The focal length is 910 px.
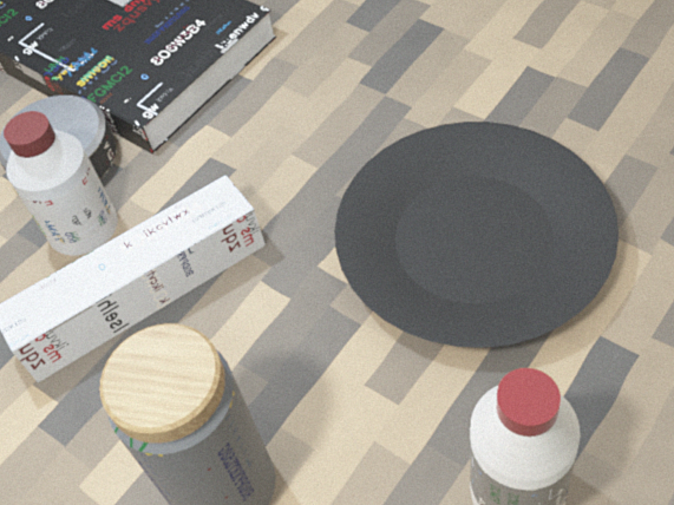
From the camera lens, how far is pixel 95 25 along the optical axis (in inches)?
30.37

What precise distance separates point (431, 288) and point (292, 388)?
0.12 m

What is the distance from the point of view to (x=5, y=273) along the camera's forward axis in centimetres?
66.6

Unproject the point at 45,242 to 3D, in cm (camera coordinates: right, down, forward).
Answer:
(-21.7, -0.8, 67.8)

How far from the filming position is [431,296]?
23.78 inches

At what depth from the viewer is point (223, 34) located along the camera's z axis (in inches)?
29.32

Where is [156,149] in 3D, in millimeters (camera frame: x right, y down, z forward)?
(-143, -82, 719)

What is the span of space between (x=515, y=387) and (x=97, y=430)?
285 millimetres

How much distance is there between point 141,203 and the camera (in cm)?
68.9

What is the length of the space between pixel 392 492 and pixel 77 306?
0.762ft

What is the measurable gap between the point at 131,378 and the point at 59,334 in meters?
0.17

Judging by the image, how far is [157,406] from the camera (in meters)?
0.42

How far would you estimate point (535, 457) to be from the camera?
0.44 m

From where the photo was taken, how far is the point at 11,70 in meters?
0.78

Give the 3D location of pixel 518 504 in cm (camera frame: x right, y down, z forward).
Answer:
(9.4, 13.1, 47.1)

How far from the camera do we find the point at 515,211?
0.64 meters
